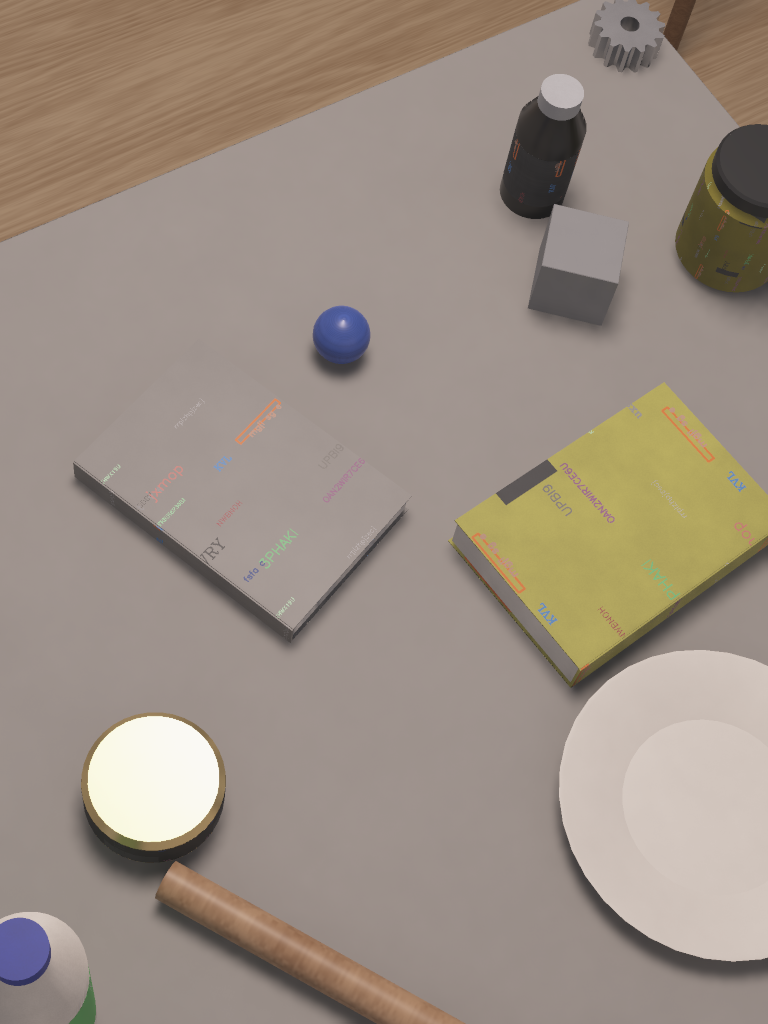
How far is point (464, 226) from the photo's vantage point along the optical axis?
1273 mm

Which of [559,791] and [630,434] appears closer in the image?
[559,791]

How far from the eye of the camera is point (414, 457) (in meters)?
1.182

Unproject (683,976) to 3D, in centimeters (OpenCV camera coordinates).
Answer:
(17.9, 27.8, 104.4)

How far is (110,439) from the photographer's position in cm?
114.0

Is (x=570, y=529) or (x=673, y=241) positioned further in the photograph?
(x=673, y=241)

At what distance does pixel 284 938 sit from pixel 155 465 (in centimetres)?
31.9

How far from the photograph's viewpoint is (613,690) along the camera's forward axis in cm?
110.5

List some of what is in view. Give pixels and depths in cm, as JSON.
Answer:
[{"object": "gear", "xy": [626, 34], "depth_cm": 134.2}, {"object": "can", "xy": [153, 787], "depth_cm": 102.4}]

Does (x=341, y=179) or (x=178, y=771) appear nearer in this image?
(x=178, y=771)

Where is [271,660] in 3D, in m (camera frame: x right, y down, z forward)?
(-0.071, 0.094, 1.105)

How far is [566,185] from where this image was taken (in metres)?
1.262

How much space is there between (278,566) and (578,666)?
0.200 metres

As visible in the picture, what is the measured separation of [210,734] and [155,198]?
1.338 feet

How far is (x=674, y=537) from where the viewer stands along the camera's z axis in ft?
3.744

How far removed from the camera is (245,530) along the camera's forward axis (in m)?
1.121

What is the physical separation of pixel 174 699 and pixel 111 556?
0.106 metres

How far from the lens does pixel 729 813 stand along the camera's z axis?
108.9cm
